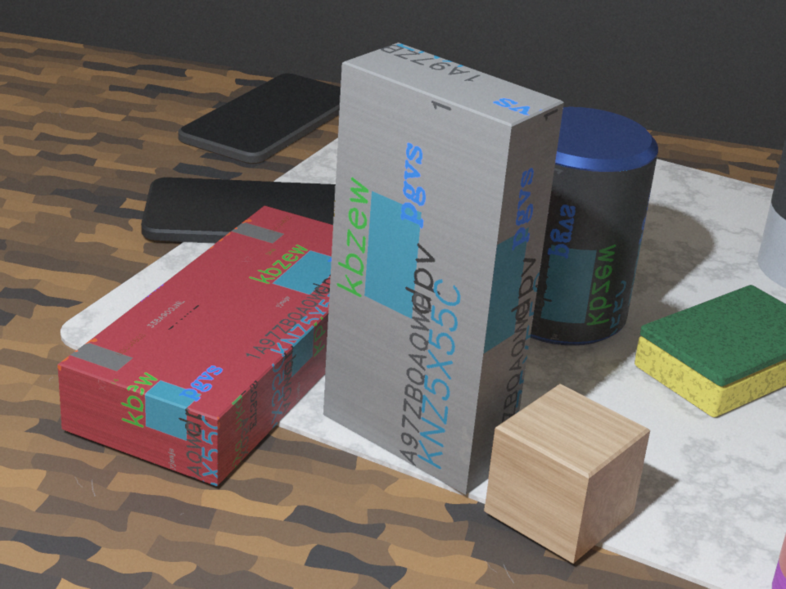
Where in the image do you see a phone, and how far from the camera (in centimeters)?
(264,119), 94.4 centimeters

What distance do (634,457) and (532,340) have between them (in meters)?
0.156

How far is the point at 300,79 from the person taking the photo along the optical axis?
3.318 ft

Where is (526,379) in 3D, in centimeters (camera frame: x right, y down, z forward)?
(6.9, 4.4, 69.5)

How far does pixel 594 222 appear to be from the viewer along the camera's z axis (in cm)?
68.4

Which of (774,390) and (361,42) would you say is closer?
(774,390)

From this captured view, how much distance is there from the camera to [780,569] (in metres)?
0.559

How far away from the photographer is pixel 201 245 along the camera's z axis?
792 mm

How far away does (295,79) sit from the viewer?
1011 millimetres

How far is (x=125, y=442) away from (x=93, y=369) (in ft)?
0.120

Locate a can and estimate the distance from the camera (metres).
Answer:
(593, 227), 0.685 metres

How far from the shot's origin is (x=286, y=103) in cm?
97.0

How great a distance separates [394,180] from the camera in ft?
1.864

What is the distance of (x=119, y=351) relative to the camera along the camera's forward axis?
0.623 m

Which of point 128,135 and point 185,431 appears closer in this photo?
point 185,431

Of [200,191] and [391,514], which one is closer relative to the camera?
[391,514]

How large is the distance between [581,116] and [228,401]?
9.96 inches

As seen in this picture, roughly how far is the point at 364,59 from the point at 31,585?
0.255m

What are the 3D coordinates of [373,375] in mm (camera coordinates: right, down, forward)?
(-9, 37, 620)
